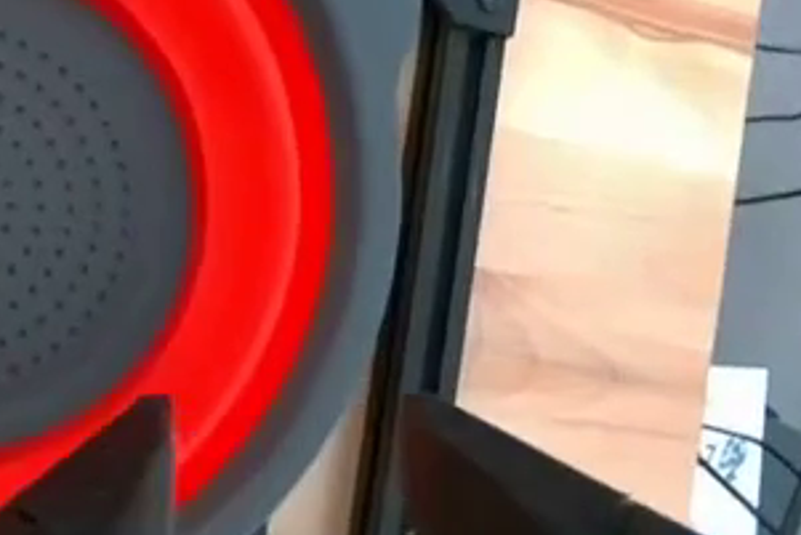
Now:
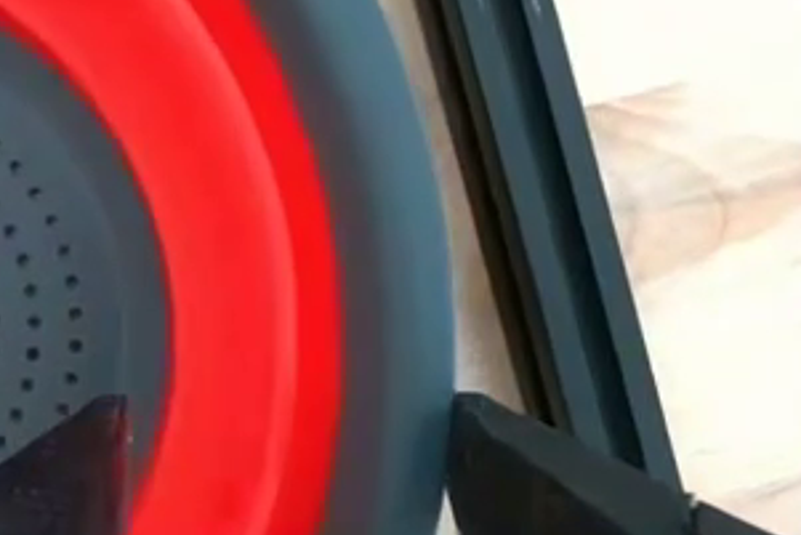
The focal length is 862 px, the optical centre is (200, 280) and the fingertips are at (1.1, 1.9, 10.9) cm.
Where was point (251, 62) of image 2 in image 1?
[309, 157]
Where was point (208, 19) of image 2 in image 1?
[294, 106]
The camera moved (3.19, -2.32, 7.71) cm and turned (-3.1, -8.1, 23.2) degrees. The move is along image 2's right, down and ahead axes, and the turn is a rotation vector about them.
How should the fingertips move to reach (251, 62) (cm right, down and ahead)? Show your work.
In image 1: (309, 157)
Lens distortion: small
Without the rotation = (309, 157) rotated by (3.1, 8.1, -23.2) degrees = (365, 47)
Disparity in x = 365 - 251 = 114 px
Pixels from centre = 365 - 200 = 165 px
Depth = (focal length * move right - pixels from centre * move ahead) / disparity = (862 * 3.19 - 165 * 7.71) / 114 = (2749.78 - 1272.15) / 114 = 1477.63 / 114 = 13.0 cm
Right of the camera = (x - centre x) * depth / focal length = (251 - 200) * 13.0 / 862 = 0.8 cm
Down from the camera = (y - centre y) * depth / focal length = (62 - 280) * 13.0 / 862 = -3.3 cm
From the fingertips = (right, down, depth) - fingertips = (0.8, -3.3, 13.0) - (1.1, 1.9, 10.9) = (-0.3, -5.2, 2.1) cm
Would the fingertips close on that exact spot? no
